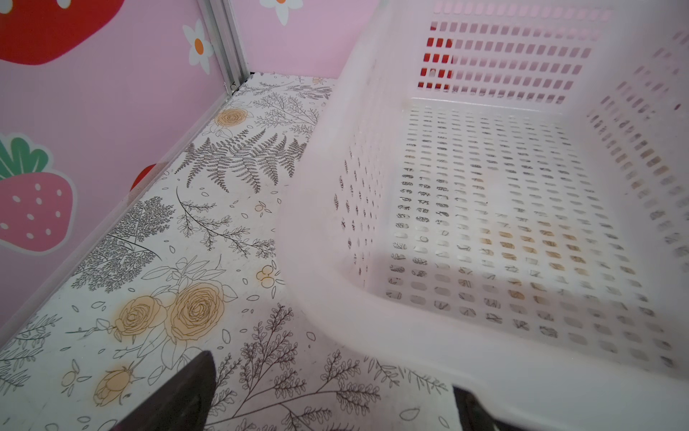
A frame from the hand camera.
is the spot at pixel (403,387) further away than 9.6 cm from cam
yep
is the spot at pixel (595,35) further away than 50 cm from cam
nope
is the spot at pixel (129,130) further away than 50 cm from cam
nope
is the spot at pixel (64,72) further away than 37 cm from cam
nope
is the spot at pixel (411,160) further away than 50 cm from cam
nope
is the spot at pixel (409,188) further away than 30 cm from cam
nope
